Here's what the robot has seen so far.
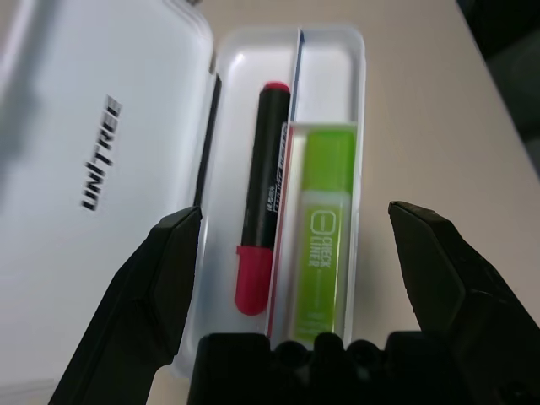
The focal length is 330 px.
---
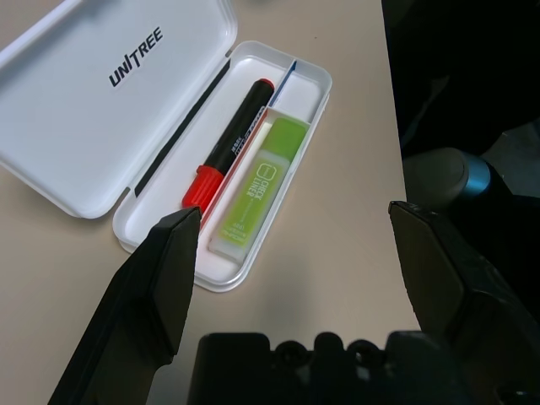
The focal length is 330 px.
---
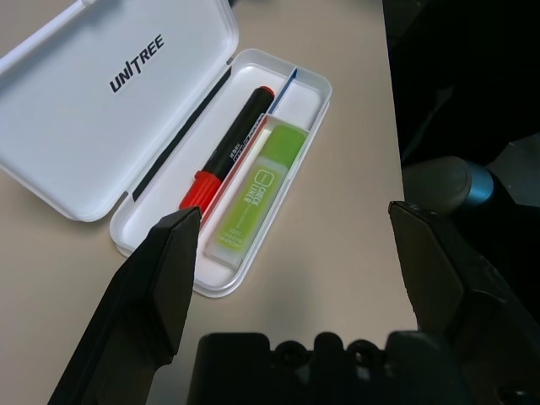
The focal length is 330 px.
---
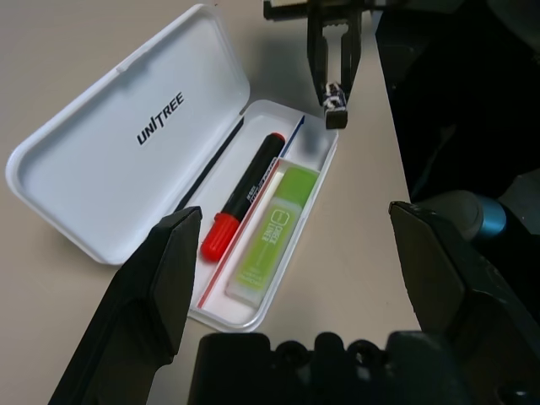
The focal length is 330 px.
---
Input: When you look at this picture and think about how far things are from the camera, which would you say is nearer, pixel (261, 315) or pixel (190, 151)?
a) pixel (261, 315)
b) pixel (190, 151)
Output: a) pixel (261, 315)
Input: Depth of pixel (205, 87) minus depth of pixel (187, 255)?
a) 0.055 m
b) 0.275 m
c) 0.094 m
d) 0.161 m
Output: d) 0.161 m
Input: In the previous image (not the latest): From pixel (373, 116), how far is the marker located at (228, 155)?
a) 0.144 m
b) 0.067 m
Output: a) 0.144 m
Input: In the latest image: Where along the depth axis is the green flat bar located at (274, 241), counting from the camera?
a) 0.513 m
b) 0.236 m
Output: b) 0.236 m
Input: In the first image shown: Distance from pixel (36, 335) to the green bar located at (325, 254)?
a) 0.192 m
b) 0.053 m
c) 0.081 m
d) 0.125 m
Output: d) 0.125 m
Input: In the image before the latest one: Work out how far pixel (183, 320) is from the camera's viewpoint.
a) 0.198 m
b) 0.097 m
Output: b) 0.097 m
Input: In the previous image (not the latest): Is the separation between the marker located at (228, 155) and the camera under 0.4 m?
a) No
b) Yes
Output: b) Yes
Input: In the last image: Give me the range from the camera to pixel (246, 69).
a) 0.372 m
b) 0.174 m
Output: a) 0.372 m
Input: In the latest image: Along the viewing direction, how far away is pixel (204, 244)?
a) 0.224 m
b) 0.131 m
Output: a) 0.224 m
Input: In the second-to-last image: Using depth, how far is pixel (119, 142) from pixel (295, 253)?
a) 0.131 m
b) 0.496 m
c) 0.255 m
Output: a) 0.131 m
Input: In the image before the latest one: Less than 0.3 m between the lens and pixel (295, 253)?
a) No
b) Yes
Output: b) Yes
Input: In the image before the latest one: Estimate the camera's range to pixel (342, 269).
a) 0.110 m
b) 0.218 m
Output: b) 0.218 m
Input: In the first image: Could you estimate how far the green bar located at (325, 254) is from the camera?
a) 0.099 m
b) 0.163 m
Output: b) 0.163 m
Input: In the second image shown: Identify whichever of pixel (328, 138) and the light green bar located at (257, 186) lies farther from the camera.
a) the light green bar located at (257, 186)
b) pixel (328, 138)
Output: b) pixel (328, 138)
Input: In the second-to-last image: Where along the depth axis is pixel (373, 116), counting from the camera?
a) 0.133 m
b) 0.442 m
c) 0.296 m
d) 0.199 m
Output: c) 0.296 m
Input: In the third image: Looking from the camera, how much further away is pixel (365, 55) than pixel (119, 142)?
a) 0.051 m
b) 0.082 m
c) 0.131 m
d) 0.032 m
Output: c) 0.131 m
